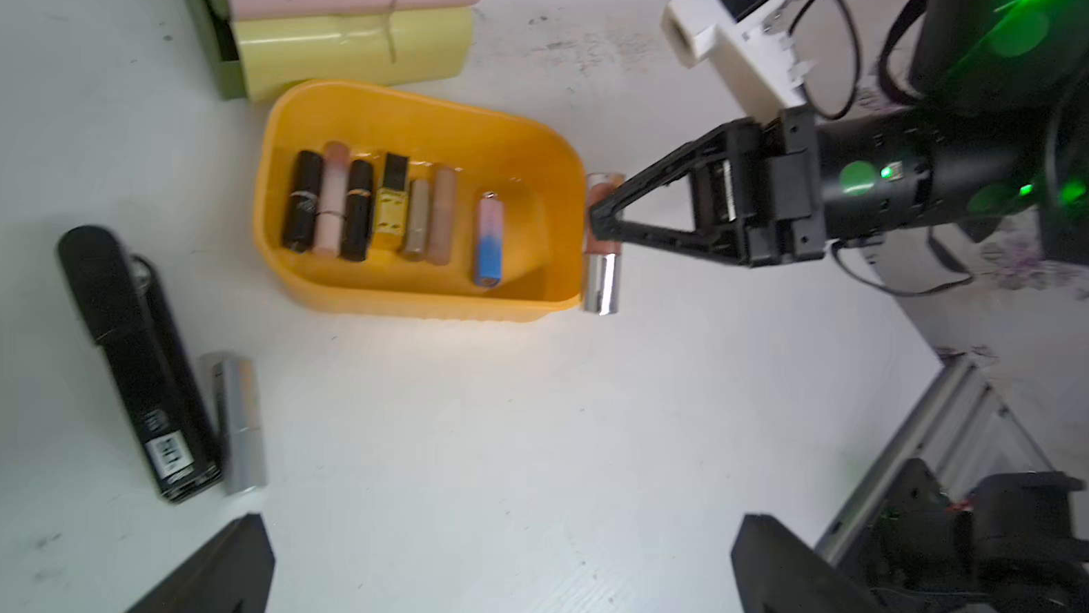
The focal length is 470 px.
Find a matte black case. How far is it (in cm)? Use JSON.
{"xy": [135, 363], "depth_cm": 24.8}
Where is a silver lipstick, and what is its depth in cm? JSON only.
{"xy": [237, 425], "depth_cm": 27.6}
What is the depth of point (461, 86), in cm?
47.4
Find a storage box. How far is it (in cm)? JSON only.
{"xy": [408, 301], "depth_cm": 30.1}
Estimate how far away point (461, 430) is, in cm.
34.3
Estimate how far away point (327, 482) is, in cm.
29.9
